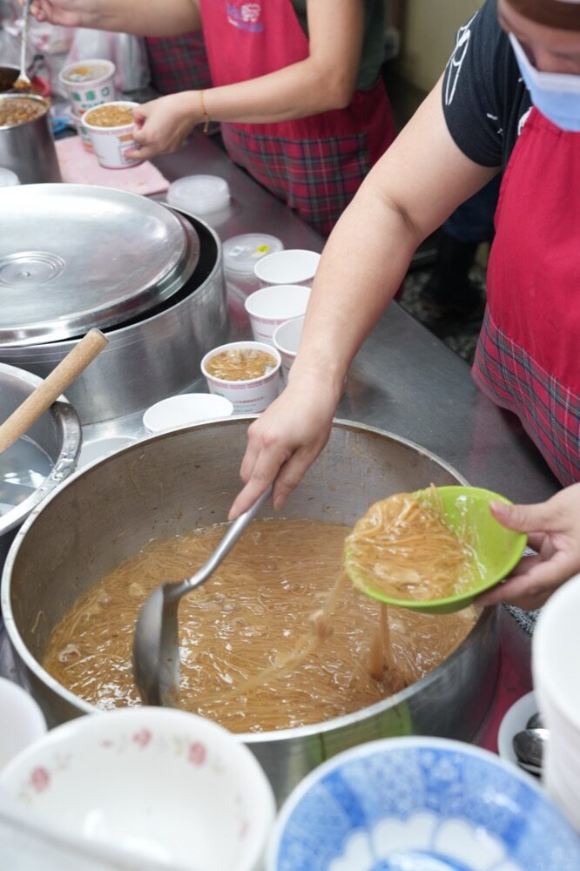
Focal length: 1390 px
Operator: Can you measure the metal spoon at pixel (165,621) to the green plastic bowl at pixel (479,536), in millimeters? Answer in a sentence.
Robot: Going straight from the metal spoon at pixel (165,621) to the green plastic bowl at pixel (479,536) covers 305 mm.
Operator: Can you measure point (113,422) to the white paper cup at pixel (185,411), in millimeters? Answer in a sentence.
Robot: Going straight from point (113,422) to the white paper cup at pixel (185,411) covers 115 mm.
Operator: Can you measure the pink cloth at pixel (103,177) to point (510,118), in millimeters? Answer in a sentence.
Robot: Going straight from the pink cloth at pixel (103,177) to point (510,118) covers 1010 mm.
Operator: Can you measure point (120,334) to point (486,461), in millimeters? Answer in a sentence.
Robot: Going straight from point (120,334) to point (486,461) covers 464 mm.
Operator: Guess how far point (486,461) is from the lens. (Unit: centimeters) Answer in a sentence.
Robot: Seen from the camera, point (486,461) lies at a depth of 165.0 cm.
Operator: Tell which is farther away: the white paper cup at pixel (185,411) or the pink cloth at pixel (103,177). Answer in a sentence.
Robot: Comparing the white paper cup at pixel (185,411) with the pink cloth at pixel (103,177), the object at greater depth is the pink cloth.
